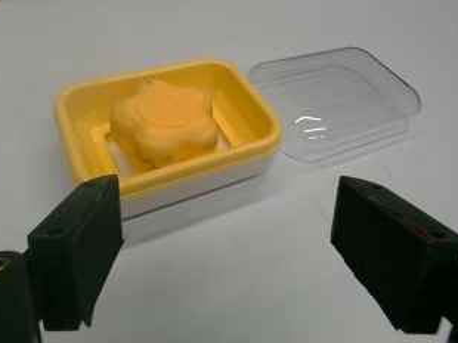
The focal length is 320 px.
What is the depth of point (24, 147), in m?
0.217
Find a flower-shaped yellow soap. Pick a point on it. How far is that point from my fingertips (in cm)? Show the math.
Where the fingertips would meet: pixel (223, 198), depth ~ 11.4 cm
Flower-shaped yellow soap: pixel (163, 123), depth ~ 17.8 cm
Forward = object depth - fingertip depth = 17.8 - 11.4 = 6.4 cm
Right of the fingertips ~ -2.8 cm
Down from the fingertips ~ -3.8 cm
Total distance = sqrt(forward**2 + right**2 + down**2) = sqrt(6.4**2 + (-2.8)**2 + (-3.8)**2) = 8.0 cm
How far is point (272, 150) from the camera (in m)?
0.196
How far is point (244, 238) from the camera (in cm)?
19.2
